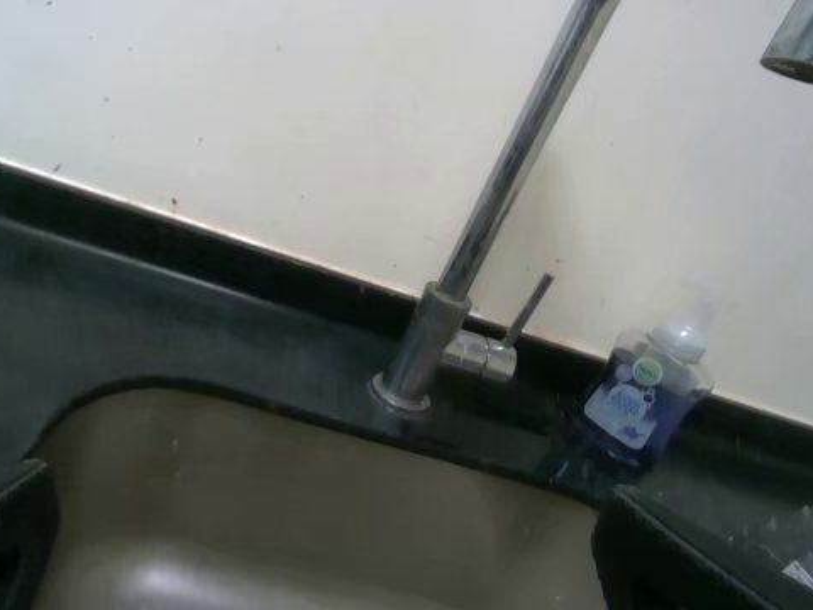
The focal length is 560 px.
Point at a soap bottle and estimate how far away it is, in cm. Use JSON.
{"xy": [654, 382], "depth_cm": 43.7}
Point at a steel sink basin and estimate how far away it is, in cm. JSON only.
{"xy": [239, 509], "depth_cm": 40.5}
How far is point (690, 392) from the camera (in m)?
0.435
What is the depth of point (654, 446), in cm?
44.8
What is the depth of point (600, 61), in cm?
41.9
